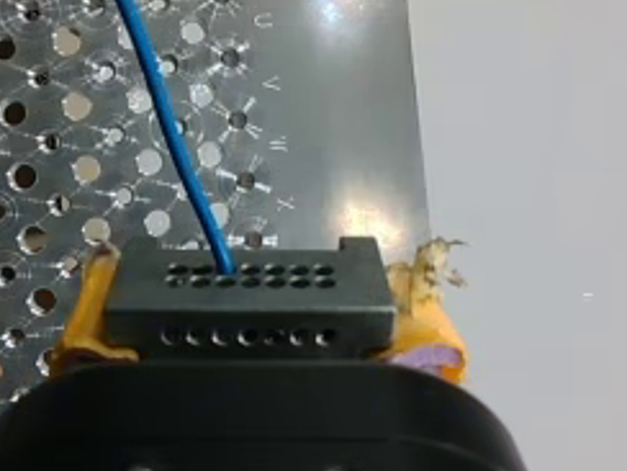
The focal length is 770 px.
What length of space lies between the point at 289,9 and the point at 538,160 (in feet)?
0.346

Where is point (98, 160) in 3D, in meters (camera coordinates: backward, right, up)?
(-0.240, -0.068, 0.024)

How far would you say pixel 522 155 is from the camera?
0.283 m

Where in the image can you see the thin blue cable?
(160,101)

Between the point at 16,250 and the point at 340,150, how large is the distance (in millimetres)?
110

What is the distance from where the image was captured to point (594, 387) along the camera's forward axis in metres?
0.300

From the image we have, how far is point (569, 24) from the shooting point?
0.929 feet

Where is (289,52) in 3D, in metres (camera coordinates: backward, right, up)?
(-0.251, -0.008, 0.059)

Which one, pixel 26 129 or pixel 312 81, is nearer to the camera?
pixel 26 129

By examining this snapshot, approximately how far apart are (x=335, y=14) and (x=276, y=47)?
0.074 ft

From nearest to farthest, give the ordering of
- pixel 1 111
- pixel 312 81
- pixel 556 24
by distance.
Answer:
pixel 1 111 < pixel 312 81 < pixel 556 24

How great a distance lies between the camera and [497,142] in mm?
280

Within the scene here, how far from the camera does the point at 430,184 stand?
0.273 metres

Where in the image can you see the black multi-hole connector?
[245, 294]

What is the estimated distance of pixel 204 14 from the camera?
24.3 cm

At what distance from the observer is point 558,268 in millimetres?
291

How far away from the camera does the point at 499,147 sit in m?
0.280

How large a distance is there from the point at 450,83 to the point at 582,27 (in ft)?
0.176

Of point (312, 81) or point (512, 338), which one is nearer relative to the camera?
point (312, 81)
